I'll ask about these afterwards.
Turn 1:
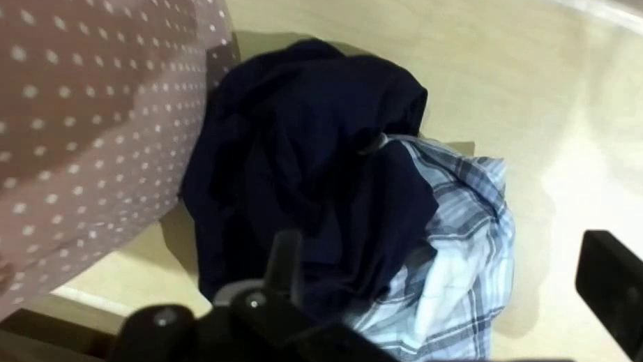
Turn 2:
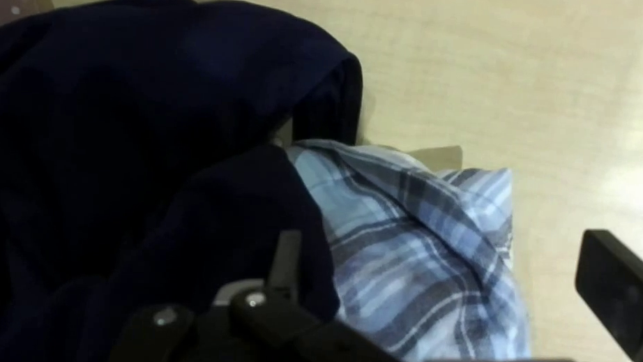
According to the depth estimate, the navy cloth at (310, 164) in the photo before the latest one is four hundred twenty-four millimetres from the camera.
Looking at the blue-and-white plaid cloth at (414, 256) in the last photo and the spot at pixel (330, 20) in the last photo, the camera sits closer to the blue-and-white plaid cloth at (414, 256) in the last photo.
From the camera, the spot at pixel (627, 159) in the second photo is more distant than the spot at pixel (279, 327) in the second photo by two hundred eight millimetres.
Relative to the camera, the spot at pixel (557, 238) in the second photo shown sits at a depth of three hundred twenty-four millimetres.
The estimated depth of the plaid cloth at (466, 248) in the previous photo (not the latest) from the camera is four hundred forty-seven millimetres.
